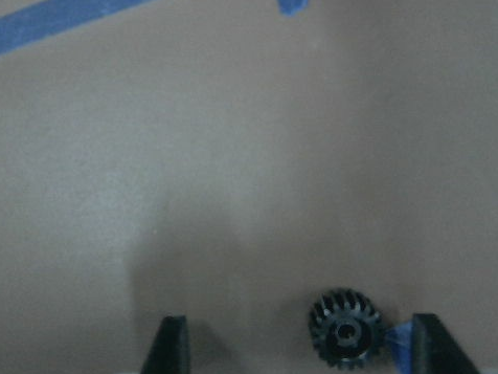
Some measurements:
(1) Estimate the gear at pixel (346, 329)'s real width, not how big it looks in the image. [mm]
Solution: 23 millimetres
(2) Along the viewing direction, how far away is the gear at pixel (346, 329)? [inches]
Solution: 5.9 inches
